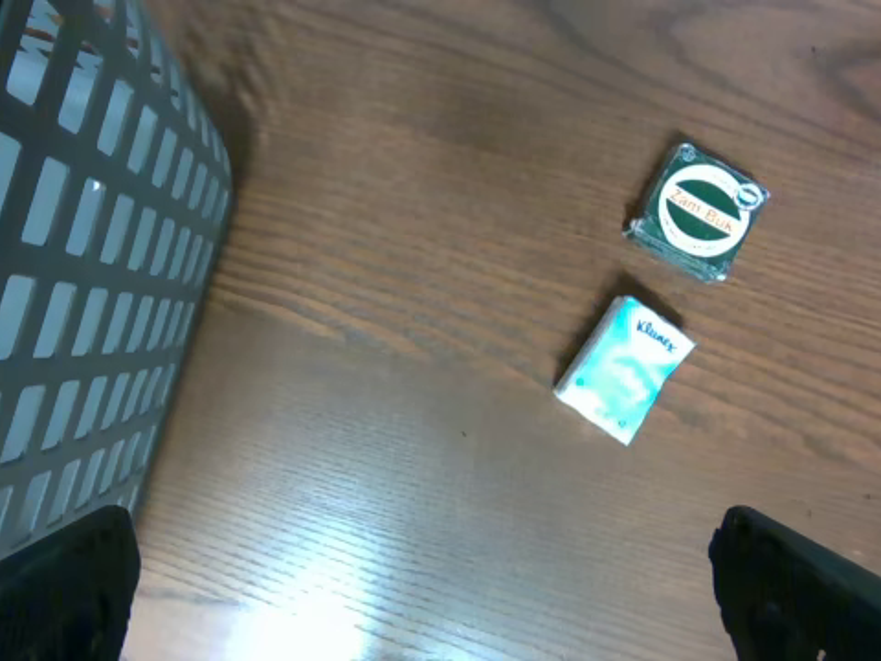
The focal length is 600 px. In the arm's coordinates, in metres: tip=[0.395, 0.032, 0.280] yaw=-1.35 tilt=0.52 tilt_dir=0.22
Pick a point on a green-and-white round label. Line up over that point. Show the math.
Green-and-white round label: at (705, 204)
Spot straight below the gripper: (418, 414)
Offset right in the picture: about 0.173 m
Offset up in the picture: about 0.128 m
Picture right, in the arm's axes = (cos(yaw), sin(yaw)) = (cos(-1.35), sin(-1.35)) = (0.219, -0.976)
Picture up, in the arm's axes = (-sin(yaw), cos(yaw)) = (0.976, 0.219)
Move = offset right * picture right + offset up * picture up = 0.173 * (0.219, -0.976) + 0.128 * (0.976, 0.219) = (0.163, -0.141) m
New position = tip + move = (0.395, 0.032) + (0.163, -0.141) = (0.558, -0.109) m
Length of the move = sqrt(0.163^2 + (-0.141)^2) = 0.216 m
Lined up before the move (within 0.02 m)? 0.216 >= 0.02, so no
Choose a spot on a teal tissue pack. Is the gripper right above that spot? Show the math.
Teal tissue pack: at (637, 347)
Spot straight below the gripper: (418, 414)
Offset right in the picture: about 0.128 m
Offset up in the picture: about 0.042 m
Picture right, in the arm's axes = (cos(yaw), sin(yaw)) = (cos(-1.35), sin(-1.35)) = (0.219, -0.976)
Picture up, in the arm's axes = (-sin(yaw), cos(yaw)) = (0.976, 0.219)
Move = offset right * picture right + offset up * picture up = 0.128 * (0.219, -0.976) + 0.042 * (0.976, 0.219) = (0.069, -0.116) m
New position = tip + move = (0.395, 0.032) + (0.069, -0.116) = (0.464, -0.084) m
Length of the move = sqrt(0.069^2 + (-0.116)^2) = 0.135 m
Lined up (within 0.02 m)? 0.135 >= 0.02, so no
